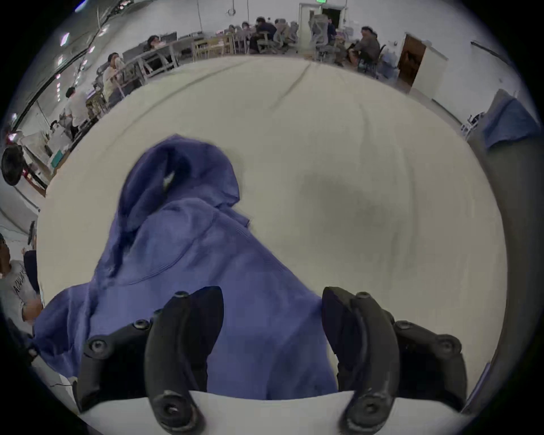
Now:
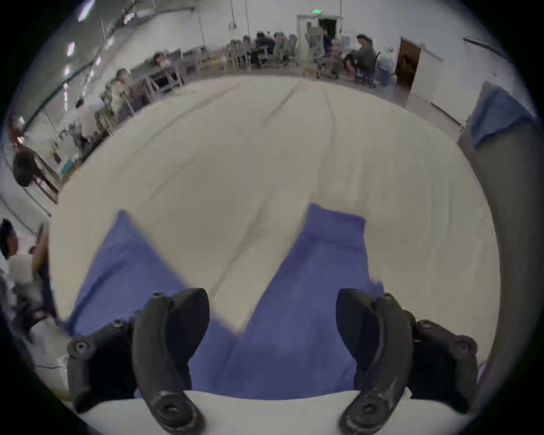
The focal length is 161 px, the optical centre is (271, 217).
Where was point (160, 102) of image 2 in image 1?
[153, 84]
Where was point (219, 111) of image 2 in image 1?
[220, 89]
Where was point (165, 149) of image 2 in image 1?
[155, 132]
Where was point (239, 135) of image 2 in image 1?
[250, 113]
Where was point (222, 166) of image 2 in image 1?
[232, 150]
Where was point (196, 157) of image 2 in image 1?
[194, 139]
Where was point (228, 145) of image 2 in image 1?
[237, 124]
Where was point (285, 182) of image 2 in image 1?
[321, 173]
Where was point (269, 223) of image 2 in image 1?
[311, 231]
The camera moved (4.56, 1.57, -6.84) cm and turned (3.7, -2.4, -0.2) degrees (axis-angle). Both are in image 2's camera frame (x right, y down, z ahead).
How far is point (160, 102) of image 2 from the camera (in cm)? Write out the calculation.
In image 1: (153, 84)
Lens distortion: too large to triangulate
Depth ≈ 67.4 cm
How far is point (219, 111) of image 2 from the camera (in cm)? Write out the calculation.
In image 1: (220, 89)
Lens distortion: too large to triangulate
Depth ≈ 42.2 cm
